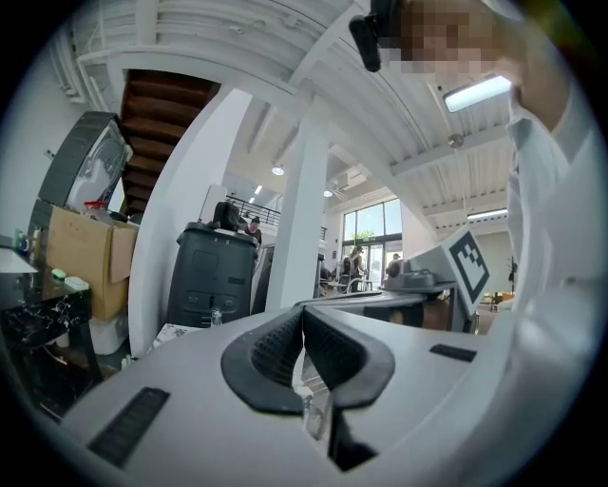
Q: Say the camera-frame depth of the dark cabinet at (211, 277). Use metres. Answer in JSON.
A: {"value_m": 0.796}
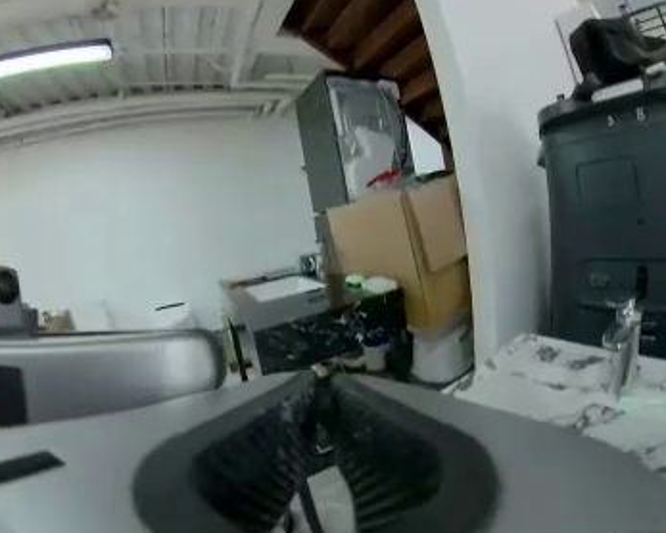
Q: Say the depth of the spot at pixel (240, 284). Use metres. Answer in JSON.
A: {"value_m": 1.411}
